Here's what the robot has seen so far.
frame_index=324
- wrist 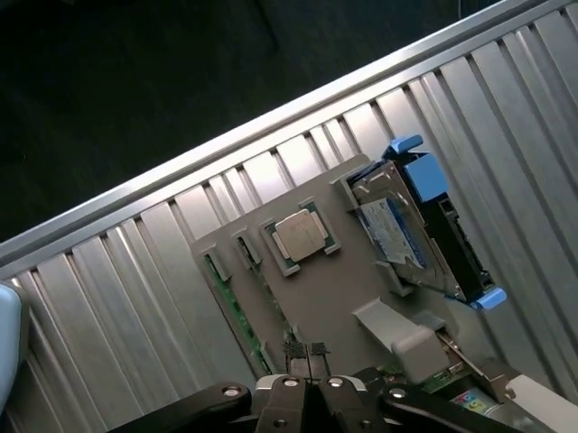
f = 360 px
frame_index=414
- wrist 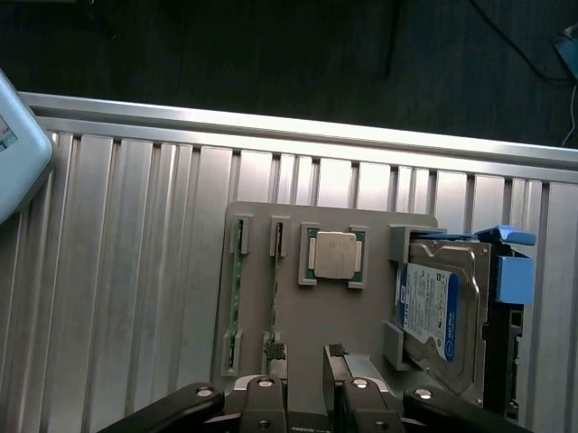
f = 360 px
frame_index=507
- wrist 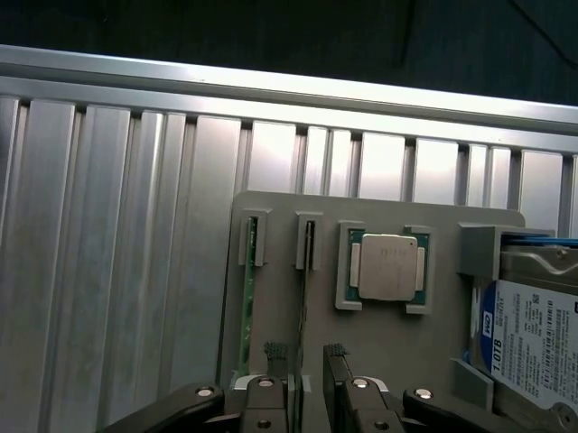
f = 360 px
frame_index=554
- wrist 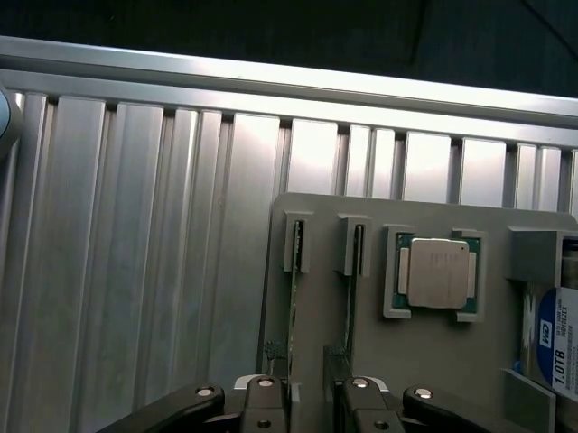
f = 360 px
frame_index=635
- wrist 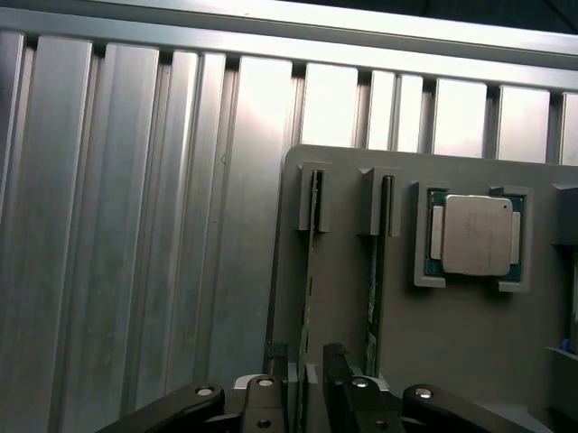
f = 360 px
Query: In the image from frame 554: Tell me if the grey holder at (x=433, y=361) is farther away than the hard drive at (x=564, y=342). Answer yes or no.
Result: yes
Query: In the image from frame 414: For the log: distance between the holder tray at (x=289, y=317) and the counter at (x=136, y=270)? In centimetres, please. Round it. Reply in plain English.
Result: In the real scene, the holder tray at (x=289, y=317) and the counter at (x=136, y=270) are separated by 16 centimeters, point to point.
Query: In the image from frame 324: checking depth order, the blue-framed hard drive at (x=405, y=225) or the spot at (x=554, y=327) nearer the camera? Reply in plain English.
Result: When the blue-framed hard drive at (x=405, y=225) and the spot at (x=554, y=327) are compared by distance to the camera, the closer is the blue-framed hard drive at (x=405, y=225).
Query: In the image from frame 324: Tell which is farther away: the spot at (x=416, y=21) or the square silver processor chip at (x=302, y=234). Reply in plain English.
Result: Measured from the camera, the farther of the spot at (x=416, y=21) and the square silver processor chip at (x=302, y=234) is the spot at (x=416, y=21).
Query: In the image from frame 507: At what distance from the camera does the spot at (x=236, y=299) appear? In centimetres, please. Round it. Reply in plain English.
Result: Seen from the camera, the spot at (x=236, y=299) lies at a depth of 25 centimeters.
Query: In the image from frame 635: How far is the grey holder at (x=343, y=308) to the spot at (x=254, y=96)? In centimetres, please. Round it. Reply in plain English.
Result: The actual distance between the grey holder at (x=343, y=308) and the spot at (x=254, y=96) is close to 13 centimeters.
